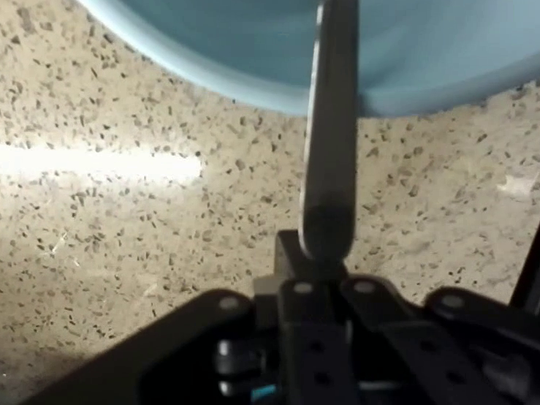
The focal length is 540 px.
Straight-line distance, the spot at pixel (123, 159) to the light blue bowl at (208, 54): 10.1 cm.
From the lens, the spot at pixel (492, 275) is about 26.4 cm away.
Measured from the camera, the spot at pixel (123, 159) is 22.8 cm away.
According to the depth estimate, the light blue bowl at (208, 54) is 14.1 cm from the camera.
